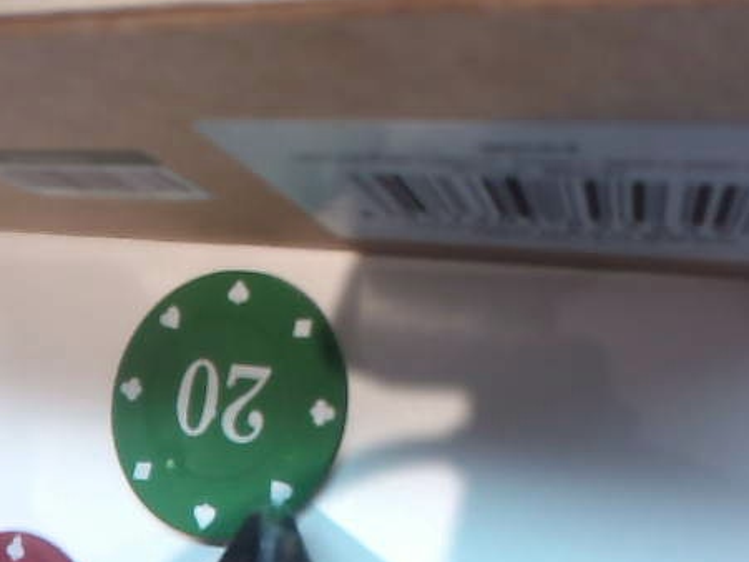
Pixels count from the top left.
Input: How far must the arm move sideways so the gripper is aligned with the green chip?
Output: 0.008 metres to the left
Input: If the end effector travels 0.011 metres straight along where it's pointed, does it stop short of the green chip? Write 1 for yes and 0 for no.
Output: 1
